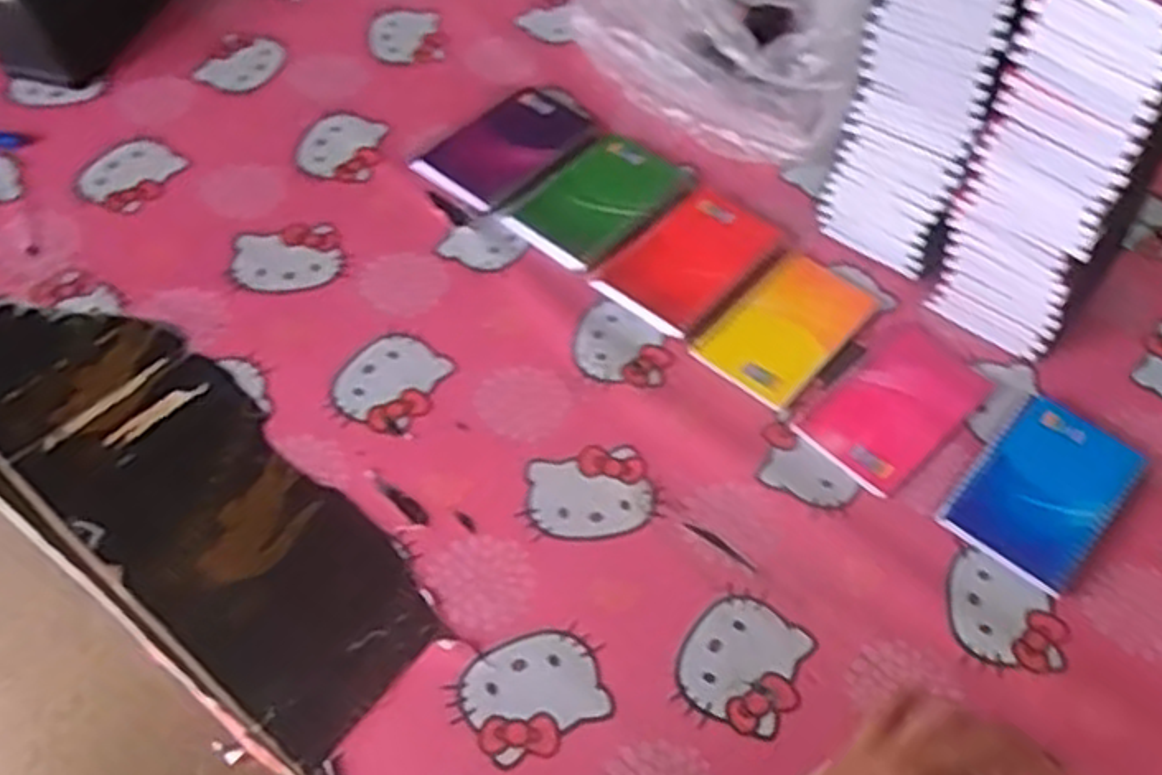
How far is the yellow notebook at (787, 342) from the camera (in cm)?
74.9
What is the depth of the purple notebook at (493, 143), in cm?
84.6
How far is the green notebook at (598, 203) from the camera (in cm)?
81.3
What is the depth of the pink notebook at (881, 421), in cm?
71.3
